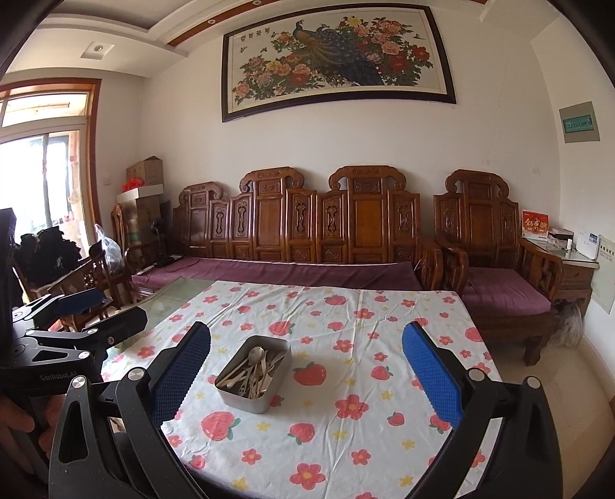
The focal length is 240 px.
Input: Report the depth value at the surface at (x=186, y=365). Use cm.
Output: Around 8.9 centimeters.
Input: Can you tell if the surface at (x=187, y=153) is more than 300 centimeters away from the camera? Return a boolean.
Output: False
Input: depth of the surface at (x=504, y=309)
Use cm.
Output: Its depth is about 79.3 centimeters.
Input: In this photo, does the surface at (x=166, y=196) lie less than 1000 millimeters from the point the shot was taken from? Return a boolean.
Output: False
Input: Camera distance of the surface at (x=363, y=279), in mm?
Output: 1280 millimeters.
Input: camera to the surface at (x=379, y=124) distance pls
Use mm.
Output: Approximately 1372 millimeters.
